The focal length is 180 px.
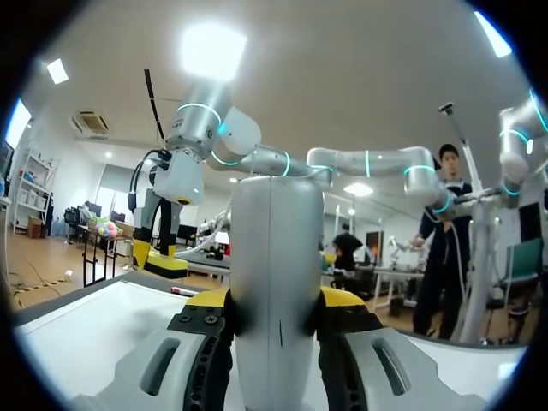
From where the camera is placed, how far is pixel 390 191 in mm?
3814

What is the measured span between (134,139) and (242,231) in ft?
14.209

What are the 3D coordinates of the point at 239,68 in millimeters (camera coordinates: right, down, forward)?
(-426, -1561, 1485)

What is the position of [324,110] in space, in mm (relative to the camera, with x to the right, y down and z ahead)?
(606, -1322, 2048)

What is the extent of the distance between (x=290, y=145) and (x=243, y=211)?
3095mm

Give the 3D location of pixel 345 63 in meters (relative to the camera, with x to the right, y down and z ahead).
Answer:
(0.670, -1.485, 1.264)

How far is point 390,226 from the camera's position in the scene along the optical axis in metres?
4.356

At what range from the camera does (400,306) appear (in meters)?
2.303

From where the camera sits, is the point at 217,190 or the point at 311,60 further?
the point at 217,190

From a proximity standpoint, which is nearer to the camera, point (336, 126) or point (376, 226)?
point (336, 126)

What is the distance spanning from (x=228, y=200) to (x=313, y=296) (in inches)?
193.00

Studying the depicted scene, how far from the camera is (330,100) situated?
6.057 ft

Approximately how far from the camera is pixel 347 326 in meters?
0.062

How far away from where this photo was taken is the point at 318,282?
8.7 cm

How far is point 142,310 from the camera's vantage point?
222 mm

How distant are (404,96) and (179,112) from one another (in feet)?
7.625

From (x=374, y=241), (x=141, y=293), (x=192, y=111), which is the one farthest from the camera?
(x=374, y=241)

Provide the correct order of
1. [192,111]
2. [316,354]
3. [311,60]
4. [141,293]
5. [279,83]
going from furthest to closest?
[279,83], [311,60], [141,293], [192,111], [316,354]

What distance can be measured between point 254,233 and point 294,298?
0.116 ft

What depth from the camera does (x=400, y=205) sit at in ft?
13.653

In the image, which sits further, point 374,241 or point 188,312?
point 374,241

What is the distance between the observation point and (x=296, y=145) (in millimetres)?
2951

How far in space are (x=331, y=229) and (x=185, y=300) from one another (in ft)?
15.501
